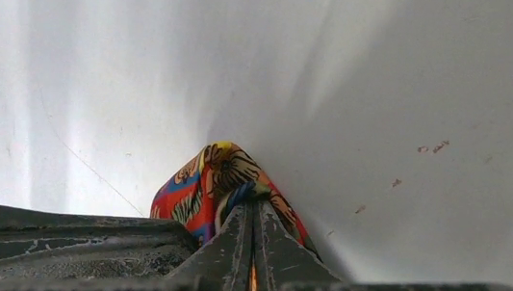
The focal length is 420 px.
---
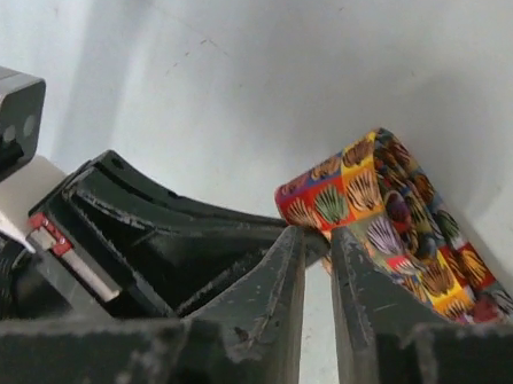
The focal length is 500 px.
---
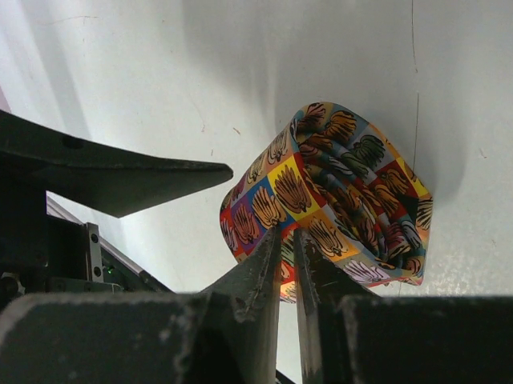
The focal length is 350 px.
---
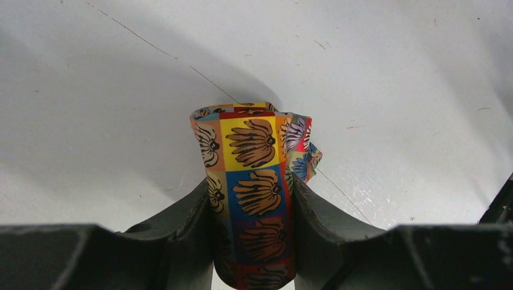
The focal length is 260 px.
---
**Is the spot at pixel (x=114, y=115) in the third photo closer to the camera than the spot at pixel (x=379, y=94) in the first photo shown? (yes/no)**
No.

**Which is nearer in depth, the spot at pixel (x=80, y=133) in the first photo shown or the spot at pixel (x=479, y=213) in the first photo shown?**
The spot at pixel (x=479, y=213) in the first photo shown.

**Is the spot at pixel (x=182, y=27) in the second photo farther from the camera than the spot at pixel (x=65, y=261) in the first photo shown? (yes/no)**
Yes.

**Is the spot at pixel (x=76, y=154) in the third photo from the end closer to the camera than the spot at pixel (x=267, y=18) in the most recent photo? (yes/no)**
No.

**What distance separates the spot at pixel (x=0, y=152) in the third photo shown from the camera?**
14.4cm.

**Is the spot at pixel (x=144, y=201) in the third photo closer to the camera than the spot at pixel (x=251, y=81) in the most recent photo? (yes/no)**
No.

